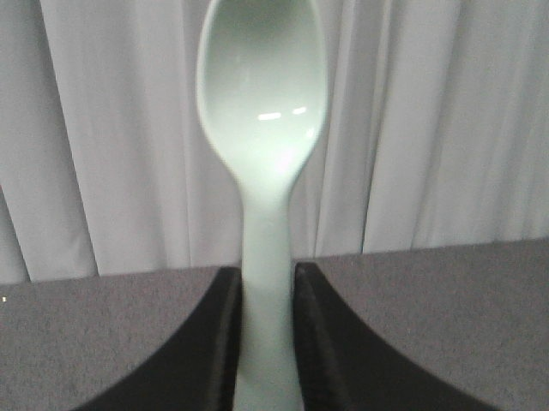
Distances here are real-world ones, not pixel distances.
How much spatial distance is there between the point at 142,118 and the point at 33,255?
1.052 feet

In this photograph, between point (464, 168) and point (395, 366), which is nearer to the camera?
point (395, 366)

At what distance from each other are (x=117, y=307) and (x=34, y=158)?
0.274 metres

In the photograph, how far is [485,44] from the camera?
2.228ft

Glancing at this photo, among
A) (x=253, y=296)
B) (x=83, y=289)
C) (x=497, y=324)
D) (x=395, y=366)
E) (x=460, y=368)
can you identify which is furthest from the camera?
(x=83, y=289)

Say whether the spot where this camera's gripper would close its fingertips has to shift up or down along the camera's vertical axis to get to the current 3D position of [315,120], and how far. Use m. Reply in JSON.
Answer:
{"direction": "up", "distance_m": 0.050}

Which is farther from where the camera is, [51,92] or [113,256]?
[113,256]

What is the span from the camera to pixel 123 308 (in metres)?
0.712

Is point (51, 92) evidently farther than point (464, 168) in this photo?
No

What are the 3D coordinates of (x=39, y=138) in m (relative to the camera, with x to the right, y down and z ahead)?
(-0.340, -0.079, 0.641)

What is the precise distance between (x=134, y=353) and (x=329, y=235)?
0.393 m

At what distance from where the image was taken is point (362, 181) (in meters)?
0.768

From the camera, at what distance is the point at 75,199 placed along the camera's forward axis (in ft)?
2.303

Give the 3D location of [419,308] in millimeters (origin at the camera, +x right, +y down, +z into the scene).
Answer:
(254, 196, 707)

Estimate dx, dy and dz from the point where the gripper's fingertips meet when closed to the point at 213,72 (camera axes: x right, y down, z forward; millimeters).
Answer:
(-15, -64, 1)

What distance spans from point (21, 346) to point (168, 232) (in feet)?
0.917

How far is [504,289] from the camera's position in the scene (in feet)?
2.438

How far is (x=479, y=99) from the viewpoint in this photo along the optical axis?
2.376 ft

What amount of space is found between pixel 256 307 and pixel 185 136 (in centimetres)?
59.0

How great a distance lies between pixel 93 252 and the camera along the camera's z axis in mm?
761

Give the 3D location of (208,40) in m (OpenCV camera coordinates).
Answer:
(-0.016, -0.042, 0.118)

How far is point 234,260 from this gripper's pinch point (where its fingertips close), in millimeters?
697

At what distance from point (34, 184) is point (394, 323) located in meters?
0.610

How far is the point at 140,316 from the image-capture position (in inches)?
27.48

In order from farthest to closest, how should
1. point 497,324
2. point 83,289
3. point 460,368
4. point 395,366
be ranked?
point 83,289 → point 497,324 → point 460,368 → point 395,366

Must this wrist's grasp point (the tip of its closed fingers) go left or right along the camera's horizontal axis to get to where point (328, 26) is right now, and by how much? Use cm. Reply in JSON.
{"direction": "right", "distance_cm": 8.9}

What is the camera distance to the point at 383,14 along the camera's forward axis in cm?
62.9
